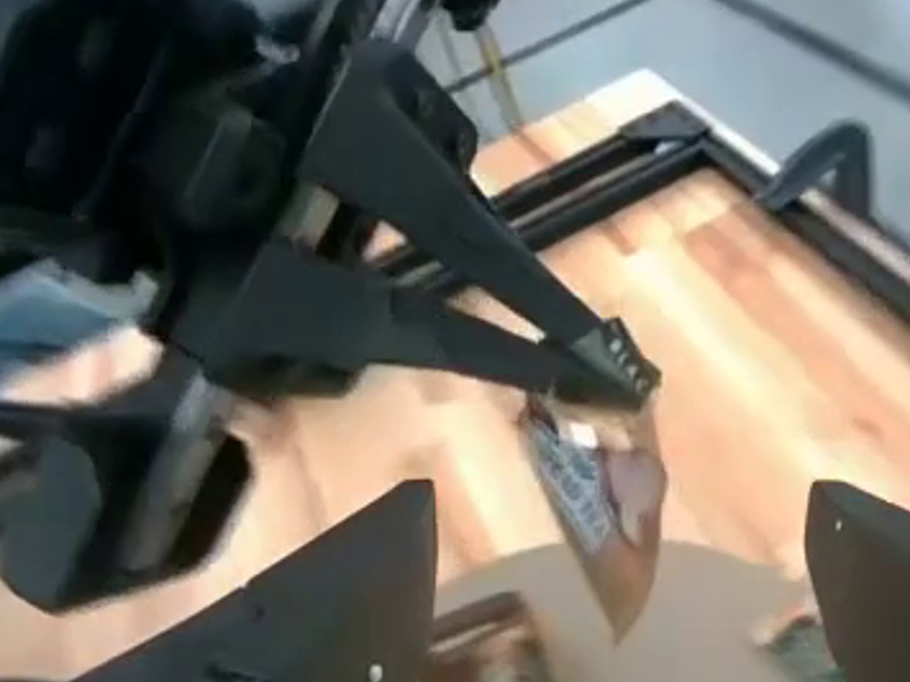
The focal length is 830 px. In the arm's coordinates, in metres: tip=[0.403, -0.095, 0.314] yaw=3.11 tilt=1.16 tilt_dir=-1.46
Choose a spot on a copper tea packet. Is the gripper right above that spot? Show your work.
Copper tea packet: pixel (595, 449)
Going straight down, the gripper lands: below the image
Offset right in the image ≈ -0.013 m
Offset up in the image ≈ 0.046 m
Image right, in the arm's axes = (cos(yaw), sin(yaw)) = (cos(3.11), sin(3.11)) = (-1.000, 0.032)
Image up, in the arm's axes = (-sin(yaw), cos(yaw)) = (-0.032, -1.000)
Move = offset right × image right + offset up × image up = -0.013 × (-1.000, 0.032) + 0.046 × (-0.032, -1.000) = (0.012, -0.046) m
Target = tip + move = (0.403, -0.095) + (0.012, -0.046) = (0.415, -0.141) m
Distance to move = √(0.012² + (-0.046)²) = 0.048 m
Lined up (within 0.02 m)? 0.048 ≥ 0.02, so no
